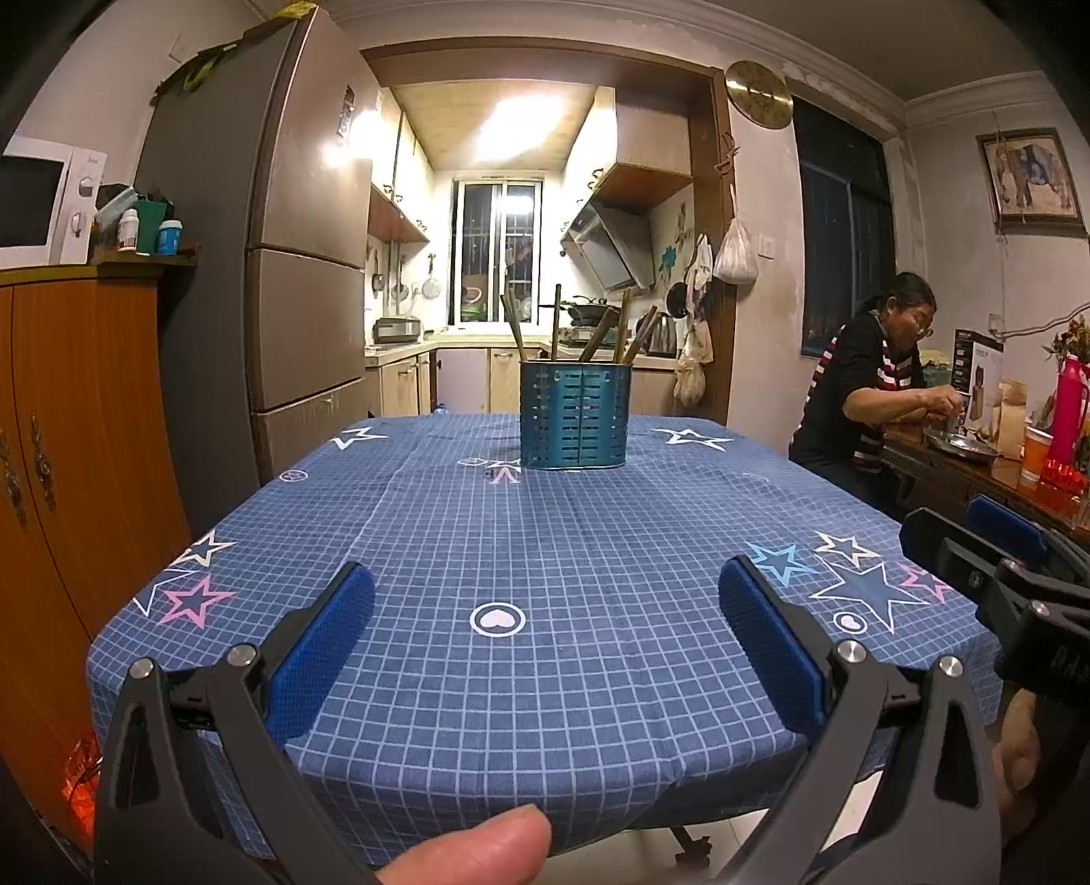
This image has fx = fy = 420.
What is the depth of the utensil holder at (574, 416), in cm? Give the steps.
Physical size ~ 14.5 cm
Opposite edges: (519, 414), (629, 416)
Size in pixels = sqrt((629 - 519)**2 + (416 - 414)**2) = 110 px
Distance from the camera = focal length * physical size / size in pixels = 420 * 14.5 / 110 = 55.4 cm
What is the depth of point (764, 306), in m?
1.403
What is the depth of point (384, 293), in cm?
305.9
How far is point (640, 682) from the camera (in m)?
0.202
